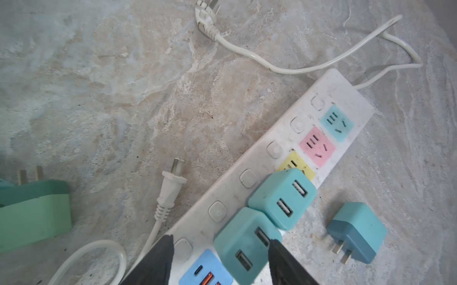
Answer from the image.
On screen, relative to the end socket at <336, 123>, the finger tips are lower.
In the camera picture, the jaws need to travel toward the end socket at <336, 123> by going up.
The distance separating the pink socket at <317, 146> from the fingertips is 14 cm.
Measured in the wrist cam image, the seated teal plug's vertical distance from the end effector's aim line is 1 cm down.
